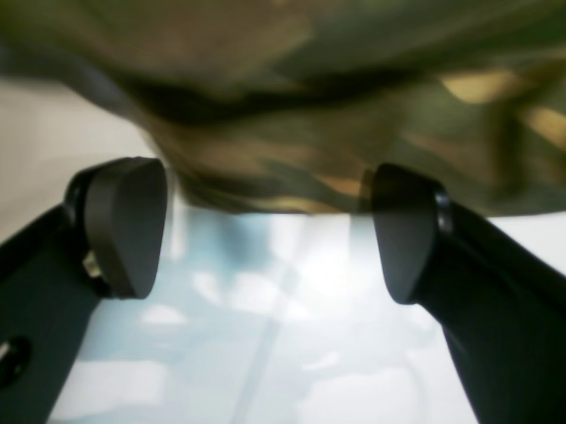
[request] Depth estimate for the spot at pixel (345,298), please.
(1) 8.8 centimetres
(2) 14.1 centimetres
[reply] (2)
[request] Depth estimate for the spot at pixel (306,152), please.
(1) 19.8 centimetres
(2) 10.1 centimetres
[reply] (2)
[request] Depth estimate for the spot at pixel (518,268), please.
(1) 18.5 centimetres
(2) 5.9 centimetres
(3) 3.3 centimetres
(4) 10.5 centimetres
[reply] (2)
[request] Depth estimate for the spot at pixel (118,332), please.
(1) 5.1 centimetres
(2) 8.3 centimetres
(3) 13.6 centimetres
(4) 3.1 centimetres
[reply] (3)
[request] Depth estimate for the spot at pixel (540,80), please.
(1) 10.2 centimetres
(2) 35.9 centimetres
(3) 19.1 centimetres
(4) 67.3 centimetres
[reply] (1)
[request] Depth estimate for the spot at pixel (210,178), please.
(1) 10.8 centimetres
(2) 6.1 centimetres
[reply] (1)
